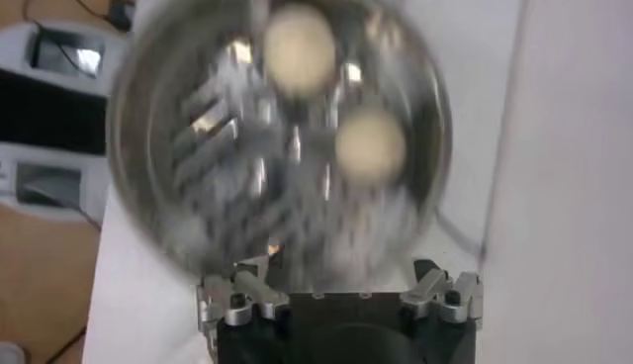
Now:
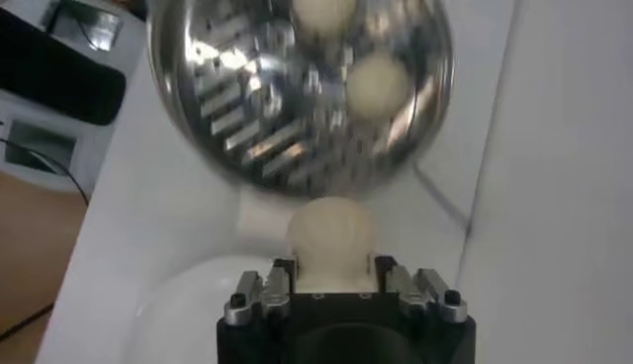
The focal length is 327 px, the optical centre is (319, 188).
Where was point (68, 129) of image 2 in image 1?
[71, 163]
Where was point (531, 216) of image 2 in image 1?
[547, 236]
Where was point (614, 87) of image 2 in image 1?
out of view
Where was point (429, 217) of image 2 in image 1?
[439, 249]
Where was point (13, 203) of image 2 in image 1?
[35, 232]
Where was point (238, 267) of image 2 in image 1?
hidden
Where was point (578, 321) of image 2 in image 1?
[600, 337]
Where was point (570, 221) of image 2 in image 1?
[590, 236]
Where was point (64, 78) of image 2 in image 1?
[56, 119]
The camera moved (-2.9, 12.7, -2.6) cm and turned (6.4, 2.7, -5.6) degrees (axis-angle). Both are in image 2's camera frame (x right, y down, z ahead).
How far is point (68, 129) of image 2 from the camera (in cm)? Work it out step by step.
Match in image 1: (71, 163)
Lens distortion: small
Corrected for the turn = (71, 163) rotated by (-6.4, -2.7, 5.6) degrees = (50, 174)
Shift in y = 174 - 129 = 45 px
Pixels from centre = 174 - 188 = -14 px
Depth = (focal length * move down - pixels from centre * move ahead) / shift = (327 * 12.7 - (-14) * (-2.6)) / 45 = (4152.9 - 36.4) / 45 = 4116.5 / 45 = 91.5 cm
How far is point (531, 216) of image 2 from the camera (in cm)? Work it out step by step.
Match in image 1: (547, 236)
Lens distortion: small
Corrected for the turn = (547, 236) rotated by (-6.4, -2.7, 5.6) degrees = (523, 293)
Shift in y = 293 - 216 = 77 px
Pixels from centre = 293 - 188 = 105 px
Depth = (focal length * move down - pixels from centre * move ahead) / shift = (327 * 12.7 - 105 * (-2.6)) / 77 = (4152.9 - (-273)) / 77 = 4425.9 / 77 = 57.5 cm
